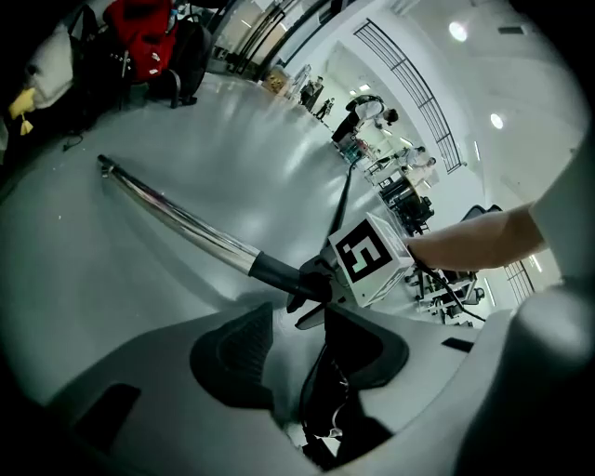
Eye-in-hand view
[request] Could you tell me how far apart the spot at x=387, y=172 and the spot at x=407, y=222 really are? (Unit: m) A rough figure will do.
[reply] 2.3 metres
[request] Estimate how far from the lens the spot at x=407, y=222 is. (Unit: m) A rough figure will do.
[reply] 4.2 metres
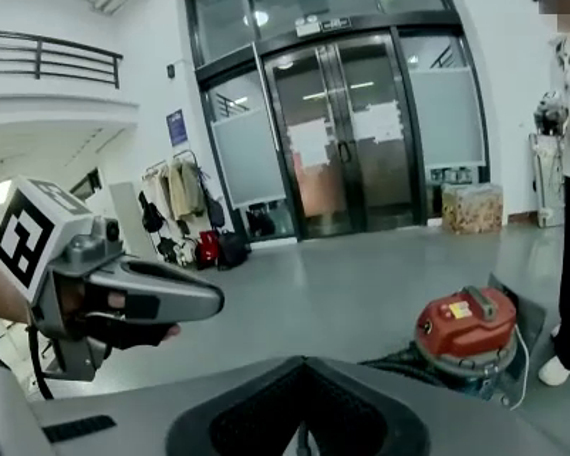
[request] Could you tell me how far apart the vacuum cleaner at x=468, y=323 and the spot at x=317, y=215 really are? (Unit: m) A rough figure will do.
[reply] 2.5 metres
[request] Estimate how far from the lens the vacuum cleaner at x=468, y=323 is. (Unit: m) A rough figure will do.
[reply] 0.4 metres
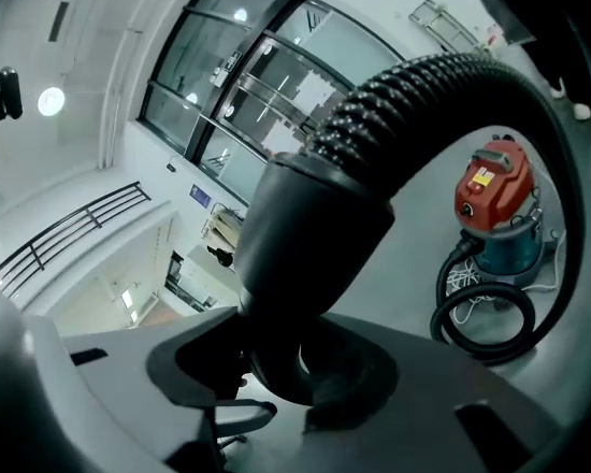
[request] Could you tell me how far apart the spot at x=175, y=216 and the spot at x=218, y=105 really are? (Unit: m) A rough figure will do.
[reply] 2.5 metres
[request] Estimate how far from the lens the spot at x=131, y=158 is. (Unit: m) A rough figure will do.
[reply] 2.4 metres
